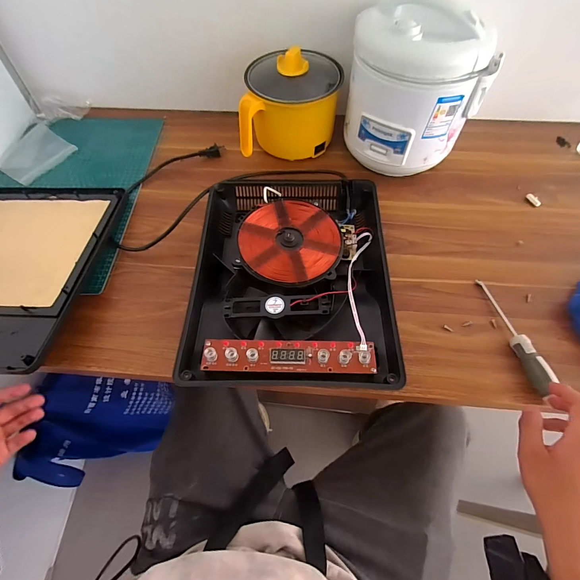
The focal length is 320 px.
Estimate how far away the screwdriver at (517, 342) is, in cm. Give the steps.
Edges: (475, 281), (549, 393)
Physical size parallel to the image plane ≈ 18.4 cm
Size in the image = √((549 - 475)² + (393 - 281)²) = 134 px
Depth = focal length × physical size / size in the image = 320 × 18.4 / 134 = 43.9 cm
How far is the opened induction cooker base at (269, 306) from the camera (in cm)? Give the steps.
Edges: (173, 372), (405, 372)
Physical size parallel to the image plane ≈ 34.8 cm
Size in the image = 405 - 173 = 232 px
Depth = focal length × physical size / size in the image = 320 × 34.8 / 232 = 48.0 cm
